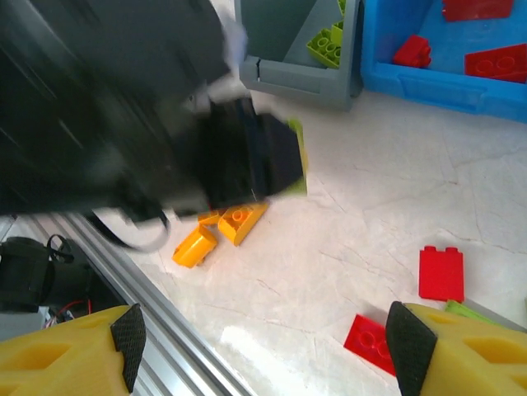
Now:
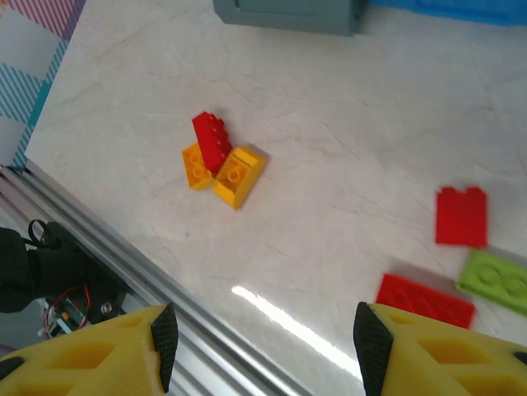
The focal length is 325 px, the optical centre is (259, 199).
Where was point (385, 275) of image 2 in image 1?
[357, 318]
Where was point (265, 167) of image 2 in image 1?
[266, 211]
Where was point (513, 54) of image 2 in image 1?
[476, 142]
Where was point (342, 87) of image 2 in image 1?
[338, 152]
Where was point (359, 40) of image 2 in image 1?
[355, 116]
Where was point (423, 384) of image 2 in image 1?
on the gripper
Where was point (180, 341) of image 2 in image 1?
[168, 363]
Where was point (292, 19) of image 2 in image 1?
[301, 94]
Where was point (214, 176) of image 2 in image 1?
[221, 214]
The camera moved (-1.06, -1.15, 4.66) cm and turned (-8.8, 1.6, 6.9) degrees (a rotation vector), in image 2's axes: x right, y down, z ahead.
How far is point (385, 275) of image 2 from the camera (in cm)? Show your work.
In image 1: (357, 318)
Lens distortion: small
With the camera's turn undone = (357, 318) rotated by (8.8, -1.6, -6.9) degrees = (354, 252)
Disparity in x = 354 - 385 = -31 px
Pixels from centre = 354 - 259 = 95 px
Depth = (focal length * move right - pixels from centre * move ahead) / disparity = (325 * (-1.06) - 95 * 4.66) / (-31) = (-344.5 - 442.7) / (-31) = -787.2 / (-31) = 25.4 cm
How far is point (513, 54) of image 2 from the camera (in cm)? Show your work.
In image 1: (476, 142)
Lens distortion: small
With the camera's turn undone = (476, 142) rotated by (8.8, -1.6, -6.9) degrees = (461, 64)
Disparity in x = 461 - 513 = -52 px
Pixels from centre = 461 - 259 = 202 px
Depth = (focal length * move right - pixels from centre * move ahead) / disparity = (325 * (-1.06) - 202 * 4.66) / (-52) = (-344.5 - 941.32) / (-52) = -1285.82 / (-52) = 24.7 cm
